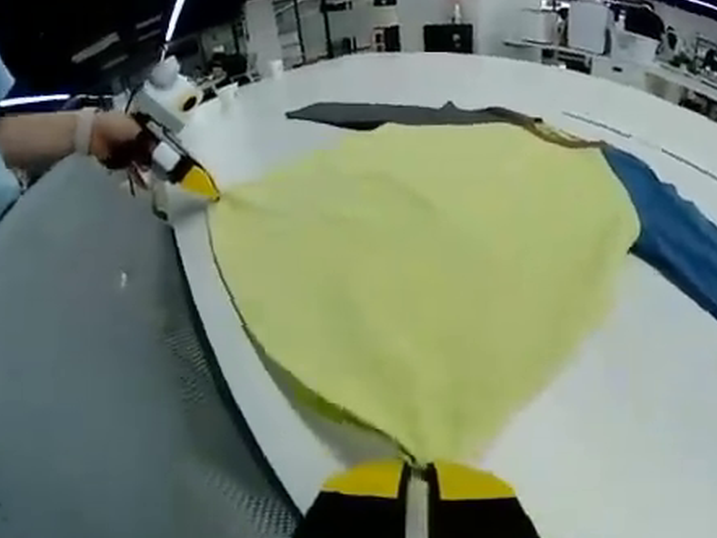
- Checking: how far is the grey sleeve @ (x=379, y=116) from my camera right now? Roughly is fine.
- Roughly 19 inches.
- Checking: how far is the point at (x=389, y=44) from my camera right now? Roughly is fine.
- Roughly 121 inches.
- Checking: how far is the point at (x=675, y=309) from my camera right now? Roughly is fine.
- Roughly 6 inches.
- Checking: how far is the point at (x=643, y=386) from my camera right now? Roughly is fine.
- Roughly 5 inches.
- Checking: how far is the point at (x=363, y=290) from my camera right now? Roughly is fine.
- Roughly 8 inches.
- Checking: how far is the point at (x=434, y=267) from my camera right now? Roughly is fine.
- Roughly 8 inches.
